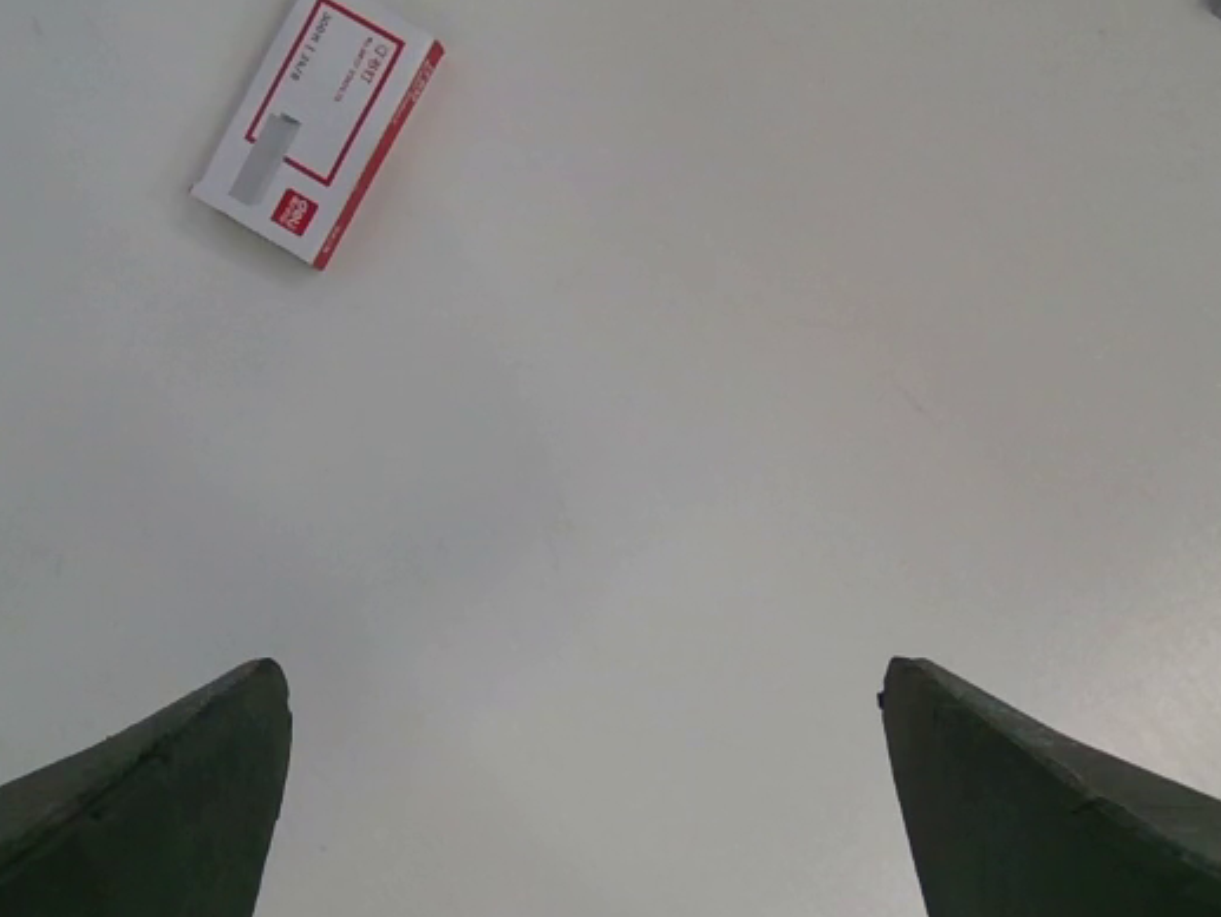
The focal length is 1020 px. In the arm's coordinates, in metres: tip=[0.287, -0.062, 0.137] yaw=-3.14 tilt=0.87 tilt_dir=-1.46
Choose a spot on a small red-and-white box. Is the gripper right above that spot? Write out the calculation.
Small red-and-white box: pixel (345, 74)
Spot straight below the gripper: (648, 623)
Gap right in the image ~ -0.080 m
Gap up in the image ~ 0.147 m
Image right, in the arm's axes = (cos(yaw), sin(yaw)) = (cos(-3.14), sin(-3.14)) = (-1.000, -0.002)
Image up, in the arm's axes = (-sin(yaw), cos(yaw)) = (0.002, -1.000)
Move = gap right * image right + gap up * image up = -0.080 * (-1.000, -0.002) + 0.147 * (0.002, -1.000) = (0.080, -0.147) m
Target = tip + move = (0.287, -0.062) + (0.080, -0.147) = (0.367, -0.209) m
Length of the move = sqrt(0.080**2 + (-0.147)**2) = 0.167 m
Lined up (within 0.02 m)? 0.167 >= 0.02, so no
